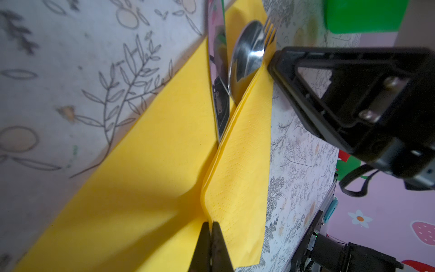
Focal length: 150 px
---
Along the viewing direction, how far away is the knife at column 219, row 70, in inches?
3.7 inches
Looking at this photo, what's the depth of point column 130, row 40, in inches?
2.5 inches
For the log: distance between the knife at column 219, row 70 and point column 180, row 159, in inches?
2.2 inches
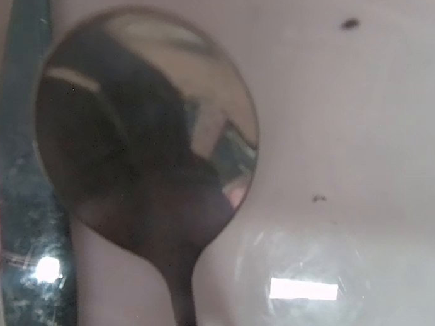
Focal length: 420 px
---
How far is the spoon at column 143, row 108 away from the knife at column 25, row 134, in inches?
0.8 inches
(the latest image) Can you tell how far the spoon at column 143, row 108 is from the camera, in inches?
2.8 inches
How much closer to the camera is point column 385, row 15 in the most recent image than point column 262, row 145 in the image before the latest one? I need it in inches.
2.6 inches
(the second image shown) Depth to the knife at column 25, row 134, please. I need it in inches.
2.8 inches
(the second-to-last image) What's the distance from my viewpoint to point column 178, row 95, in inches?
3.2 inches
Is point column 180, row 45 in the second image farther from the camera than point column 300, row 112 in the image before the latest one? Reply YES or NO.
NO
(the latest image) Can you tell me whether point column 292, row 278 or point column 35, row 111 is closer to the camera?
point column 35, row 111
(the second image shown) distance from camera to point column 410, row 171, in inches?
3.2 inches
